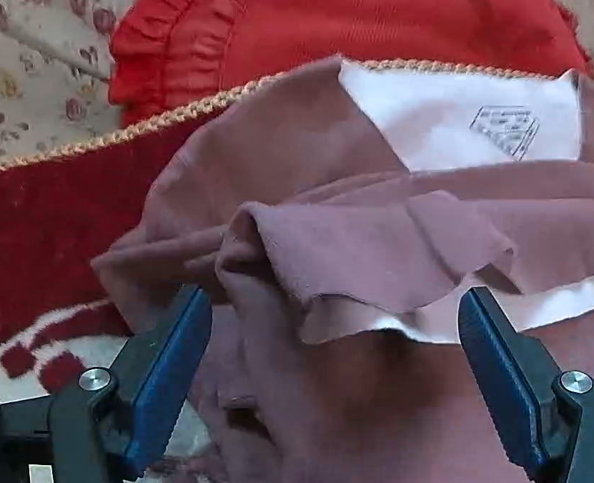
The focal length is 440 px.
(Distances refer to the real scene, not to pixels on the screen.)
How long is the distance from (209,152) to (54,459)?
0.152 meters

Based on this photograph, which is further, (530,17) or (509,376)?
(530,17)

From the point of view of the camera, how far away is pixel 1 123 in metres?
0.277

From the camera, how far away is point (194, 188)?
0.622 feet

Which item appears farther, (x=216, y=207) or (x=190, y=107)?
(x=190, y=107)

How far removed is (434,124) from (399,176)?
0.132ft

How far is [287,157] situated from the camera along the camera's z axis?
193 millimetres

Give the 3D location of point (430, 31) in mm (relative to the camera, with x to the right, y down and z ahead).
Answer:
(78, -123, 230)

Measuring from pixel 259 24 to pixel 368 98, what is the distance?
0.266 ft

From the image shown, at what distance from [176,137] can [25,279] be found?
11.0 centimetres

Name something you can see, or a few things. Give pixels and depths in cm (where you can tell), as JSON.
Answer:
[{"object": "red ruffled cushion", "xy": [377, 6], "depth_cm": 22.3}, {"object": "mauve garment", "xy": [412, 236]}]

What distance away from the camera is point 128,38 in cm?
24.5

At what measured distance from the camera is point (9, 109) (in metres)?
0.274

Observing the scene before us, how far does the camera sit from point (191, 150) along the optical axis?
19.0cm

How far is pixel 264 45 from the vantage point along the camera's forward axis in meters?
0.224

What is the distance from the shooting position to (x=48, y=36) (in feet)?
0.832

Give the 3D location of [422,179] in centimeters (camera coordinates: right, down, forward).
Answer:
(5.6, -2.8, 19.1)

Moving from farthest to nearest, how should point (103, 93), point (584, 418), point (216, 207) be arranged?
point (103, 93) > point (216, 207) > point (584, 418)
